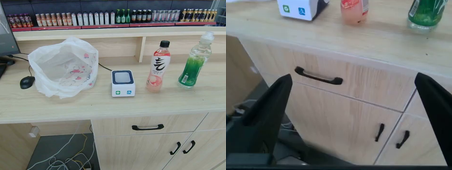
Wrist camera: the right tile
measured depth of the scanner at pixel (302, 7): 15.2 in
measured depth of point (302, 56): 14.7 in
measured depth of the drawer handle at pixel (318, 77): 16.6 in
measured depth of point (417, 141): 21.7 in
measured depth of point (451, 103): 3.5 in
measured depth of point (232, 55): 49.3 in
